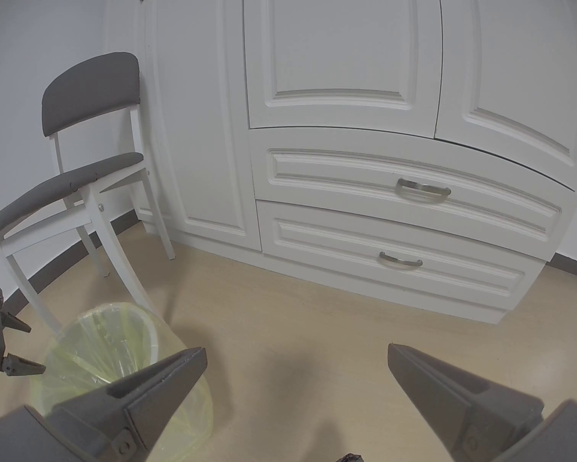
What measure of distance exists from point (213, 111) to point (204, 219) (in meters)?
0.366

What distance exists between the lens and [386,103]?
315 mm

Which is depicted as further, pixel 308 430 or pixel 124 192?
pixel 124 192

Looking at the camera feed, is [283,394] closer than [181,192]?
Yes

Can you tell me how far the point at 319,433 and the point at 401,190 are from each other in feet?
1.652

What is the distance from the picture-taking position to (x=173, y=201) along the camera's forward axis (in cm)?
70.7

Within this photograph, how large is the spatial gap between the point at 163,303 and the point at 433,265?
2.571 feet

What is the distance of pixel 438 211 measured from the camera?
35.0 centimetres

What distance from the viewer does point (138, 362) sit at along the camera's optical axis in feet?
0.791

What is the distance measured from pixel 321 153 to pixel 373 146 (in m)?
0.109

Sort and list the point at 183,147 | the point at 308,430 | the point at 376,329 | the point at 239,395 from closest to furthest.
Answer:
the point at 308,430 → the point at 239,395 → the point at 376,329 → the point at 183,147

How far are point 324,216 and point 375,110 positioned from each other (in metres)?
0.259

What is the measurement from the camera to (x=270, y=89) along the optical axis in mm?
389

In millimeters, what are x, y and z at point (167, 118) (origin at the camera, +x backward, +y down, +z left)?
(-533, -367, 385)

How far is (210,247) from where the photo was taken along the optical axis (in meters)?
0.767

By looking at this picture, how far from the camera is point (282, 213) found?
532 mm

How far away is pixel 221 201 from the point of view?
0.602m

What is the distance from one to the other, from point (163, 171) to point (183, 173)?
0.120 metres

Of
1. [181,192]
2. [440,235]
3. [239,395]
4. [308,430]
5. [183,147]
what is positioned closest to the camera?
[308,430]

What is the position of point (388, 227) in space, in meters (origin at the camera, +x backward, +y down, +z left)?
(-0.423, -0.010, -0.229)

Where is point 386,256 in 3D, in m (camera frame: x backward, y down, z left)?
(-0.447, 0.060, -0.239)

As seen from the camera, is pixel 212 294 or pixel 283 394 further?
pixel 212 294

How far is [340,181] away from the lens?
424 millimetres
